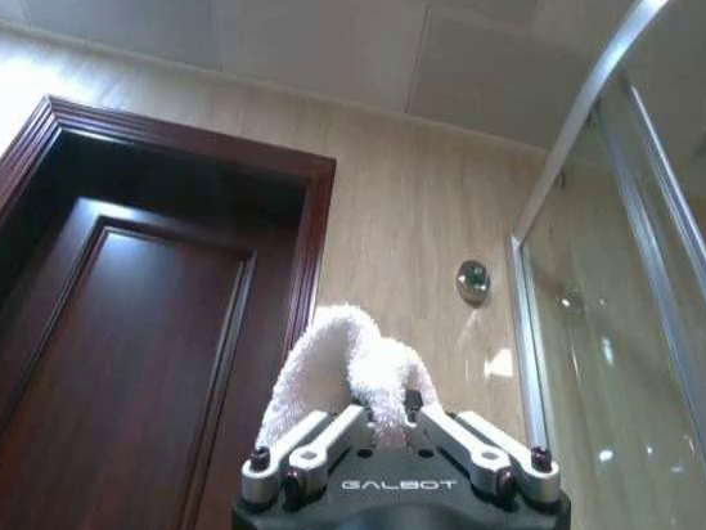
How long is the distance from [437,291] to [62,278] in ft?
3.13

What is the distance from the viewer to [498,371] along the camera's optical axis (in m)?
0.98

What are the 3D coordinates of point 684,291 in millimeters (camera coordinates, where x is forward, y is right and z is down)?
(591, 486, 29)

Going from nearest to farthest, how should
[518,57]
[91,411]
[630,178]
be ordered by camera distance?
[630,178], [91,411], [518,57]

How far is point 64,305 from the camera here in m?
1.03

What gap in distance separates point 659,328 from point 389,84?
890 millimetres

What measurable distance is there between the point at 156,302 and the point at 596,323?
1.02 m

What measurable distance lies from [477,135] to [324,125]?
49.9 cm

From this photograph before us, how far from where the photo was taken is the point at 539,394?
921 mm

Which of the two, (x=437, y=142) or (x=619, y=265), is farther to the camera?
(x=437, y=142)

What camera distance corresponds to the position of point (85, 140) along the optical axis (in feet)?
3.76

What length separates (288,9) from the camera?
3.870 ft

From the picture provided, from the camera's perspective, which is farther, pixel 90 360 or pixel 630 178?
pixel 90 360

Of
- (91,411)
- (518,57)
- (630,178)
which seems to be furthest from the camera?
(518,57)

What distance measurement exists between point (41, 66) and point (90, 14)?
187mm

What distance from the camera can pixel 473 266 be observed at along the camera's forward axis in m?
1.07

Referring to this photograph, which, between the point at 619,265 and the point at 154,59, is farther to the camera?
the point at 154,59

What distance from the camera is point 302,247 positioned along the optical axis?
1067 millimetres

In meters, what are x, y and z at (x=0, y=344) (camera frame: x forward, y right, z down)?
(0.964, -0.804, 0.135)

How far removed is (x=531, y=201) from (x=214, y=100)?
94.9 cm

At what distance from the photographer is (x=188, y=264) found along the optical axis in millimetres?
1136

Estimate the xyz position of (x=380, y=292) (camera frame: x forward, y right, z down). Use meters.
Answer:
(1.042, 0.068, 0.051)

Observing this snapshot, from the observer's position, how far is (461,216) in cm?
119.2
